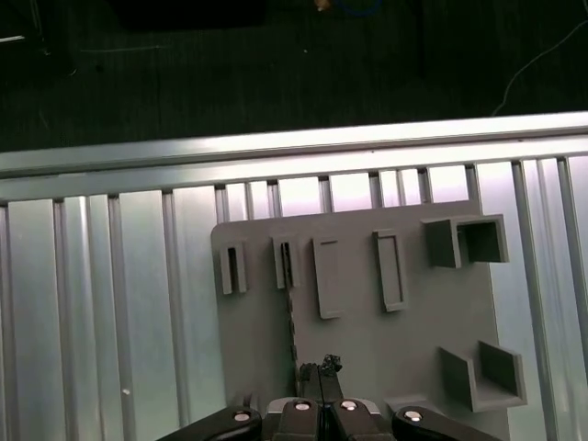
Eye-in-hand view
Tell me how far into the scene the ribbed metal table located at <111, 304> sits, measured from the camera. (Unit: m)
The depth is 0.266m.
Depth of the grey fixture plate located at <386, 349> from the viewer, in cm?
Depth: 27.0cm.
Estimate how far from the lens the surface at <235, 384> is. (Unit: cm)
Approximately 26.1cm.
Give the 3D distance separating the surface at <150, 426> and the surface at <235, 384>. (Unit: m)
I'd say 0.070m.
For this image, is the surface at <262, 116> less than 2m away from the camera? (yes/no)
Yes
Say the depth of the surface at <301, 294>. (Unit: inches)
10.6in.
